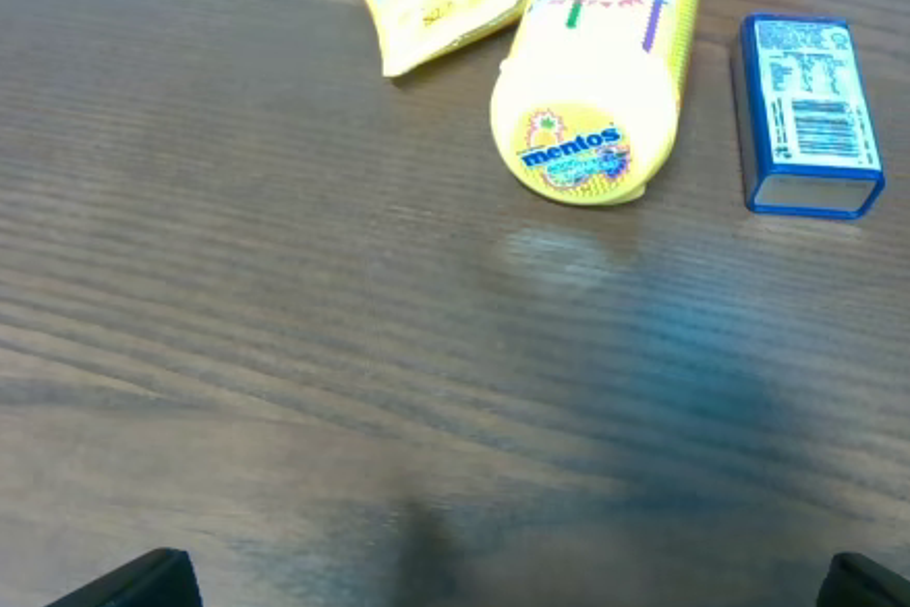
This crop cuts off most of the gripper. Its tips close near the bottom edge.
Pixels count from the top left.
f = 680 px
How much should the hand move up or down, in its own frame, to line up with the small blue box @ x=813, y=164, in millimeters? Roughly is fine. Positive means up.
32
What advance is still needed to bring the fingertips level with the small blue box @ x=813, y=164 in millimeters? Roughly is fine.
144
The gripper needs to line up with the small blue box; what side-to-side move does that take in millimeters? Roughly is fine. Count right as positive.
98
